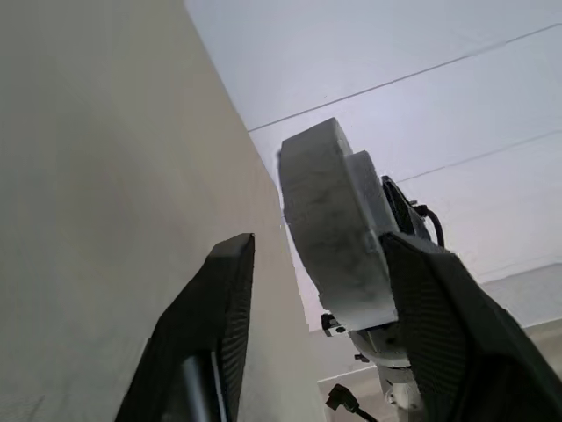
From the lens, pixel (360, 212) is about 0.10 m away.
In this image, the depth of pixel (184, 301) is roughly 0.07 m.
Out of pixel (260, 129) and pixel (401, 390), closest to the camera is pixel (401, 390).
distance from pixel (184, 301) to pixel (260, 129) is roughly 0.62 m
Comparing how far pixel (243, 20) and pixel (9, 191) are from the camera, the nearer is pixel (9, 191).
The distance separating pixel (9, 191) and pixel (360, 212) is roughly 0.14 m.
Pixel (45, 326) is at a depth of 0.13 m.
